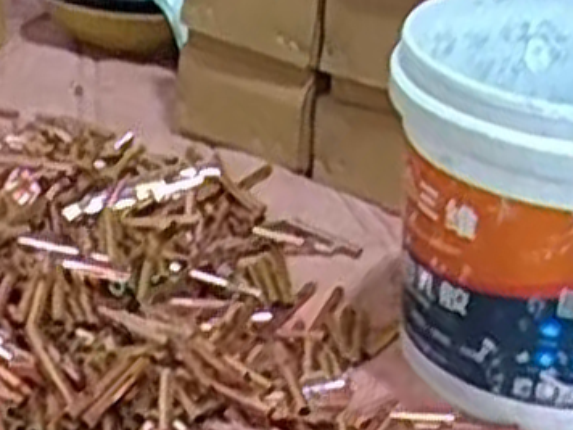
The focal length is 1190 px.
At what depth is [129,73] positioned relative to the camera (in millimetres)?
1068

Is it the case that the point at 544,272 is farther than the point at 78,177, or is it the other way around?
the point at 78,177

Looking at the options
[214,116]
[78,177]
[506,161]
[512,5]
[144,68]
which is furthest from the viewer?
[144,68]

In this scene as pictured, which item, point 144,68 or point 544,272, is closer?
point 544,272

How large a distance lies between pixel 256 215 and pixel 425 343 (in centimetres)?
19.5

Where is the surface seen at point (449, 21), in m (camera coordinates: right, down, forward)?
(0.096, -0.114, 0.701)

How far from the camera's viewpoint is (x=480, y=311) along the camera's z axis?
63.3cm

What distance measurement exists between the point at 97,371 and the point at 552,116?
0.847 feet

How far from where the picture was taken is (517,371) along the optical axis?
637 mm

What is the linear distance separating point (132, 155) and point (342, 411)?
304 mm

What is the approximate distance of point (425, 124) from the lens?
610 millimetres

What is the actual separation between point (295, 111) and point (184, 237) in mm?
175

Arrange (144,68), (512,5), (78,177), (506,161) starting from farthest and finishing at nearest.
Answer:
1. (144,68)
2. (78,177)
3. (512,5)
4. (506,161)

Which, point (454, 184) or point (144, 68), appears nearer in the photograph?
point (454, 184)

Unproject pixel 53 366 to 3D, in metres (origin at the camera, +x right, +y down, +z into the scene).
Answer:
(-0.118, 0.077, 0.606)

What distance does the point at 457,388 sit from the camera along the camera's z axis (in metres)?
0.668

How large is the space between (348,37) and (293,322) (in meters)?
0.234

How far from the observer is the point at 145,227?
774mm

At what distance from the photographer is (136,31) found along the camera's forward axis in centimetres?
109.2

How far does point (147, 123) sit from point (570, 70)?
0.384m

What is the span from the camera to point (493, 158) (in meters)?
0.584

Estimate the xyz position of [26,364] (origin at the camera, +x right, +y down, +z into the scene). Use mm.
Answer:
(-132, 76, 608)

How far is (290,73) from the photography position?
2.938 feet
